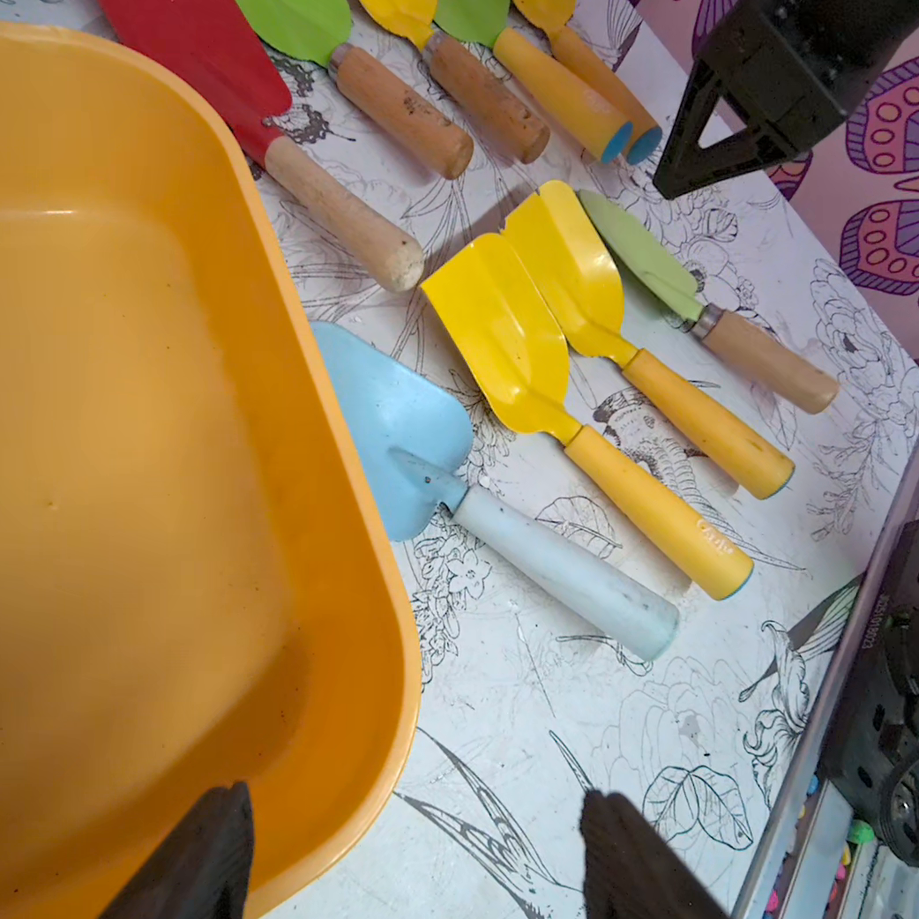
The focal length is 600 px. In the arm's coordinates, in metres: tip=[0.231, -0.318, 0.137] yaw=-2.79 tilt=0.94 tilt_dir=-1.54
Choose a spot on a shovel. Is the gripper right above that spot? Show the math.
Shovel: at (491, 308)
Going straight down, the gripper lands at: (308, 798)
Gap right in the picture ≈ 0.079 m
Gap up in the picture ≈ 0.192 m
Picture right, in the arm's axes = (cos(yaw), sin(yaw)) = (cos(-2.79), sin(-2.79)) = (-0.939, -0.344)
Picture up, in the arm's axes = (-sin(yaw), cos(yaw)) = (0.344, -0.939)
Move = gap right × picture right + gap up × picture up = 0.079 × (-0.939, -0.344) + 0.192 × (0.344, -0.939) = (-0.008, -0.207) m
Goal = tip + move = (0.231, -0.318) + (-0.008, -0.207) = (0.223, -0.525) m
Distance to move = √((-0.008)² + (-0.207)²) = 0.207 m
Lined up (within 0.02 m)? 0.207 ≥ 0.02, so no
